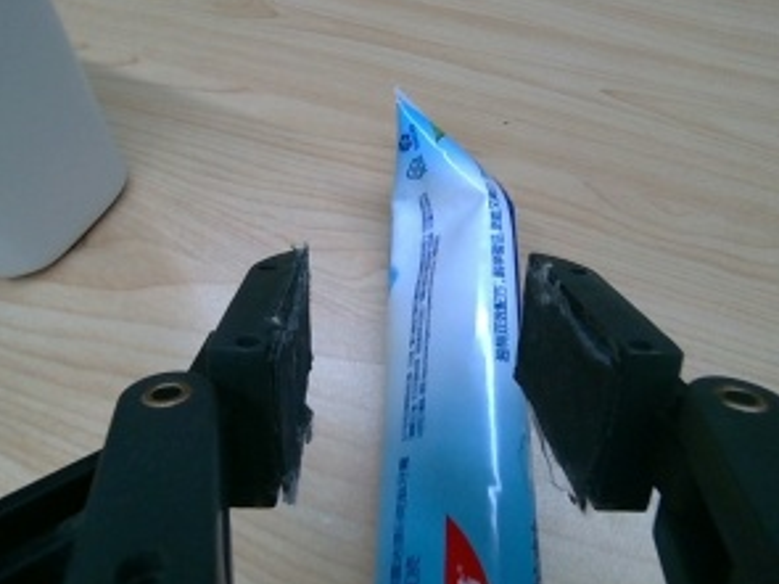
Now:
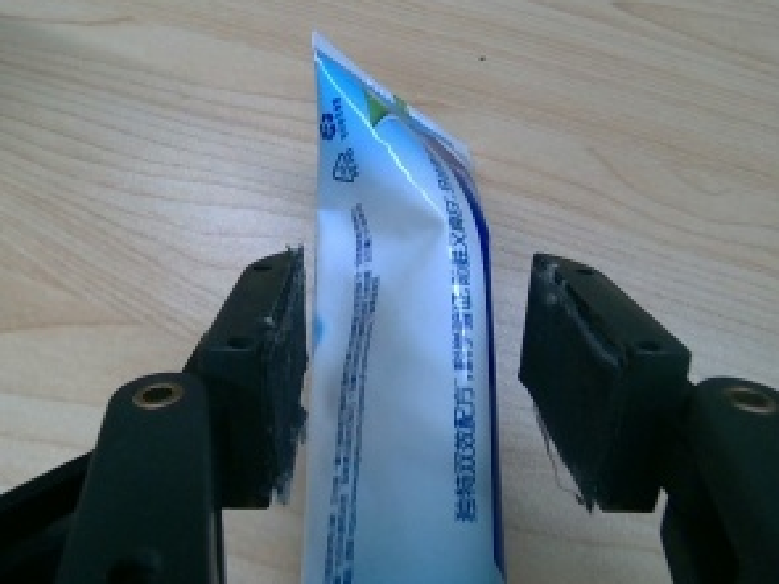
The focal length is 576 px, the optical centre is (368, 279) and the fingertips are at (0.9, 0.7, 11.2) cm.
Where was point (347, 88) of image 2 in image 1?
[417, 119]
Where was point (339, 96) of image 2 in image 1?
[412, 123]
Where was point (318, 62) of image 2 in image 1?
[398, 102]
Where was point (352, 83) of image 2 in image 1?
[420, 117]
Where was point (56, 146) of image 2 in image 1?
[193, 168]
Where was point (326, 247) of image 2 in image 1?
[399, 223]
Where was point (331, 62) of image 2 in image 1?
[406, 104]
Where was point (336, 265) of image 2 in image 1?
[407, 233]
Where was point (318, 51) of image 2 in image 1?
[398, 96]
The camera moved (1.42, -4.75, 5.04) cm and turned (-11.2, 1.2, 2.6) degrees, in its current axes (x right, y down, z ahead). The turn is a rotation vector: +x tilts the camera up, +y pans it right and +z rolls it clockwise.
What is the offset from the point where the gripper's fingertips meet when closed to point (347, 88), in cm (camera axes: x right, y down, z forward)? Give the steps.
Match in image 1: (417, 119)
Lens distortion: small
Without the rotation = (417, 119) rotated by (11.2, -1.2, -2.6) degrees = (398, -13)
Disparity in y = -13 − 88 = -101 px
Pixels from centre = -13 − 279 = -292 px
Depth = (focal length × move down − pixels from centre × move ahead) ÷ disparity = (576 × (-4.75) − (-292) × 5.04) ÷ (-101) = (-2736 − (-1471.68)) ÷ (-101) = -1264.32 ÷ (-101) = 12.5 cm
Right of the camera = (x − centre x) × depth ÷ focal length = (347 − 368) × 12.5 ÷ 576 = -0.5 cm
Down from the camera = (y − centre y) × depth ÷ focal length = (88 − 279) × 12.5 ÷ 576 = -4.1 cm
Offset = (right, down, depth) − fingertips = (-0.5, -4.1, 12.5) − (0.9, 0.7, 11.2) = (-1.4, -4.8, 1.3) cm
Would closing now pinch that exact spot? no
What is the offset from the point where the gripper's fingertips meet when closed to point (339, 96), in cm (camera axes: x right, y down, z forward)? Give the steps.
Match in image 1: (412, 123)
Lens distortion: small
Without the rotation = (412, 123) rotated by (11.2, -1.2, -2.6) degrees = (392, -8)
Disparity in y = -8 − 96 = -104 px
Pixels from centre = -8 − 279 = -287 px
Depth = (focal length × move down − pixels from centre × move ahead) ÷ disparity = (576 × (-4.75) − (-287) × 5.04) ÷ (-104) = (-2736 − (-1446.48)) ÷ (-104) = -1289.52 ÷ (-104) = 12.4 cm
Right of the camera = (x − centre x) × depth ÷ focal length = (339 − 368) × 12.4 ÷ 576 = -0.6 cm
Down from the camera = (y − centre y) × depth ÷ focal length = (96 − 279) × 12.4 ÷ 576 = -3.9 cm
Offset = (right, down, depth) − fingertips = (-0.6, -3.9, 12.4) − (0.9, 0.7, 11.2) = (-1.5, -4.6, 1.2) cm
Would closing now pinch that exact spot? no
